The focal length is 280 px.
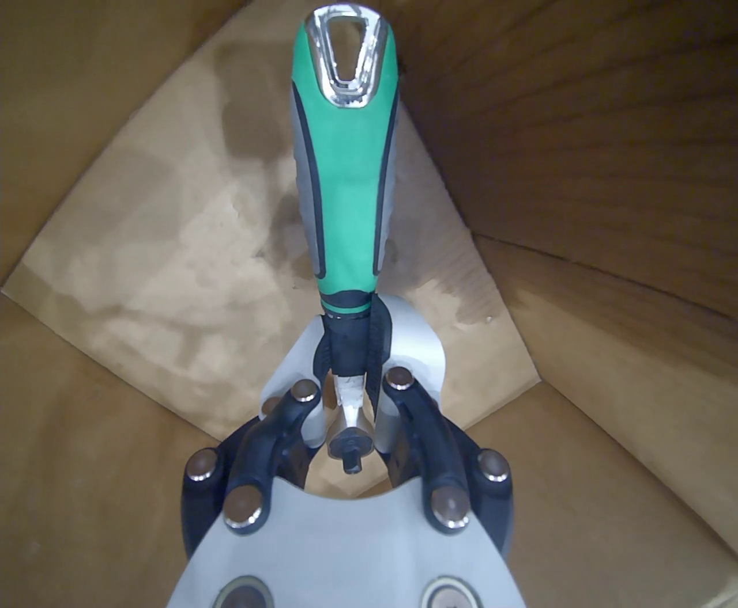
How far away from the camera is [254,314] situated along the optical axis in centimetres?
16.3

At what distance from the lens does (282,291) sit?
0.160 m

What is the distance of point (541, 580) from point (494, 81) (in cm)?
25.3

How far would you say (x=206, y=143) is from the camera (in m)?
0.124

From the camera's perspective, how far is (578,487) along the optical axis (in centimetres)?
18.5

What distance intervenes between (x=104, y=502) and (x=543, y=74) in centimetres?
23.4

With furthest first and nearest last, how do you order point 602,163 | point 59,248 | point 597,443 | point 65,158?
point 597,443 > point 59,248 > point 65,158 > point 602,163

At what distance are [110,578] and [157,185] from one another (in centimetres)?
17.7

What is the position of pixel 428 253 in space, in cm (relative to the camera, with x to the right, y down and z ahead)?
(4.1, -3.0, 16.4)

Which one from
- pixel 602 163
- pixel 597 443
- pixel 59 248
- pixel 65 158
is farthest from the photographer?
pixel 597 443

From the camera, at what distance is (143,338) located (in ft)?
0.535

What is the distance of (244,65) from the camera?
0.113 meters

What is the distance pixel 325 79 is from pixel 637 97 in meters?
0.069

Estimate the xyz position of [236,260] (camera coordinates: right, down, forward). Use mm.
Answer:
(-66, -24, 149)

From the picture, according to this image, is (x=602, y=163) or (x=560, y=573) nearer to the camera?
(x=602, y=163)

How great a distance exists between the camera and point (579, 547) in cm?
16.0

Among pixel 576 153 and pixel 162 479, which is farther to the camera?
pixel 162 479

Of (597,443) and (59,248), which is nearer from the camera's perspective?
(59,248)

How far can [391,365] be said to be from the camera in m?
0.093

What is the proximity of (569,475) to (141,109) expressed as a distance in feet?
1.093

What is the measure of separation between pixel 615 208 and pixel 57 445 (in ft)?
0.778

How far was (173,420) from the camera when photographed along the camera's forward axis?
0.182m

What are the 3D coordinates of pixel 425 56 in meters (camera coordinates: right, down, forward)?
(0.024, -0.091, 0.094)
